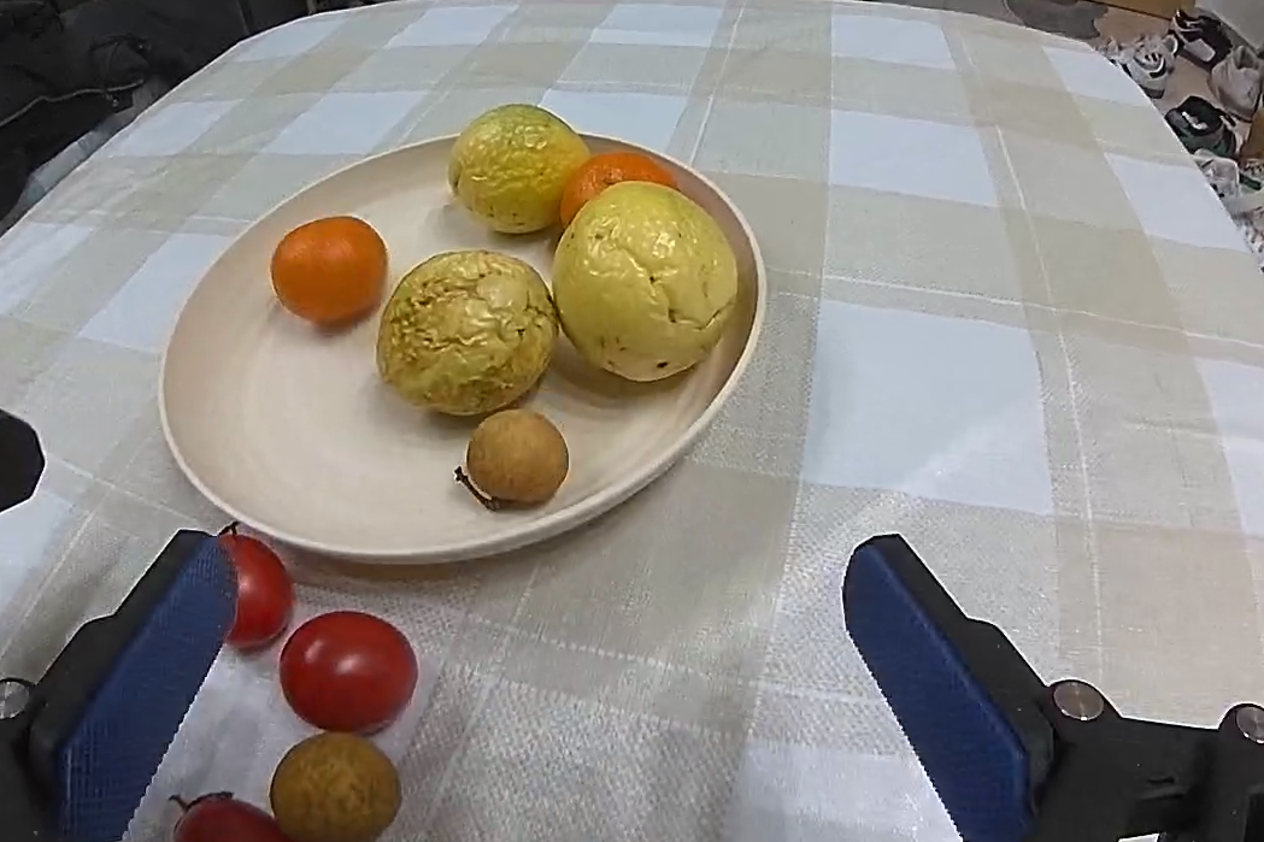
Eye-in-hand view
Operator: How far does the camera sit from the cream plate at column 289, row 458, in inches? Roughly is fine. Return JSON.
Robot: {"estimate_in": 9}
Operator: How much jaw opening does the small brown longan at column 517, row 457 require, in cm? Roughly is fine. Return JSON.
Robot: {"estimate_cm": 3}
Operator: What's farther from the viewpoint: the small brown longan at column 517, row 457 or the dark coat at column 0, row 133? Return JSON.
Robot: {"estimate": "dark coat"}
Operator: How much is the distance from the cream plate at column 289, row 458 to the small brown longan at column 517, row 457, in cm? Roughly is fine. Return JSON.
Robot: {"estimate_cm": 8}
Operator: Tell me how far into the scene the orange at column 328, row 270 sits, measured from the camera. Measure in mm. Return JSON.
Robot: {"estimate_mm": 247}
